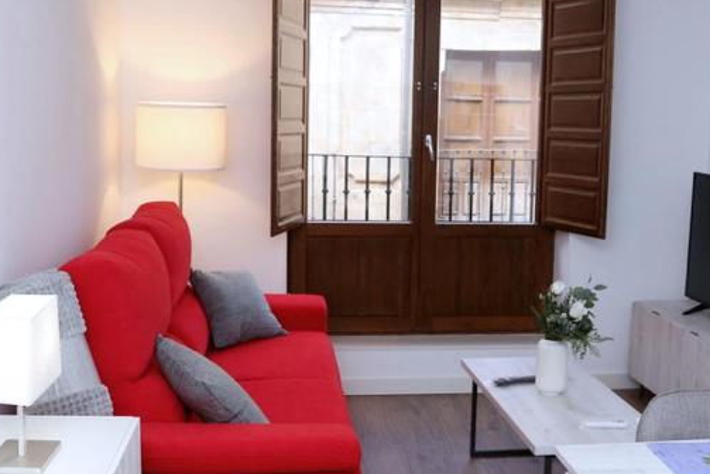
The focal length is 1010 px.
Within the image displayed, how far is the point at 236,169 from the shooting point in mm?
5622

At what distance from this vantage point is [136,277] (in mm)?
3252

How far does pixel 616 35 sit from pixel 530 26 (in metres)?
0.50

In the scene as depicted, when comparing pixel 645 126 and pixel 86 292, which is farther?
pixel 645 126

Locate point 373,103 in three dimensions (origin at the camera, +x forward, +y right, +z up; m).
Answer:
(5.83, 0.11, 0.77)

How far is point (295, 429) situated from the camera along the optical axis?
297cm

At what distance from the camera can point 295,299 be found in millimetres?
5212

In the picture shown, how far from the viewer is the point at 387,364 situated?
594 cm

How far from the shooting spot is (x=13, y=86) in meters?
3.27

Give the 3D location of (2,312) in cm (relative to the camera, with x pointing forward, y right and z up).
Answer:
(228, -78, -17)

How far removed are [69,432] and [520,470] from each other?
254 centimetres

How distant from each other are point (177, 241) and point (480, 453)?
176 cm

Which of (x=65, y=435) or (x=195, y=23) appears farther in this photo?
(x=195, y=23)

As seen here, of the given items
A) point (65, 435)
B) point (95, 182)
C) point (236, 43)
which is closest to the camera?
point (65, 435)

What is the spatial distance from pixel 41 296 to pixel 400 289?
3.61 meters

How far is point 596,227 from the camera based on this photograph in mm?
5510

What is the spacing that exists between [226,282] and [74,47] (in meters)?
1.28

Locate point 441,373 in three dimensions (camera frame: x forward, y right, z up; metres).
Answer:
(5.98, 0.52, -0.81)

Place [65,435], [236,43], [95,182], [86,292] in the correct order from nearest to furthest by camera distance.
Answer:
[65,435] → [86,292] → [95,182] → [236,43]

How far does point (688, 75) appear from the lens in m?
5.86

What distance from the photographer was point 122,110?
547 centimetres

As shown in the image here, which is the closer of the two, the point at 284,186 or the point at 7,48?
the point at 7,48

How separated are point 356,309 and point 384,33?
5.26 feet
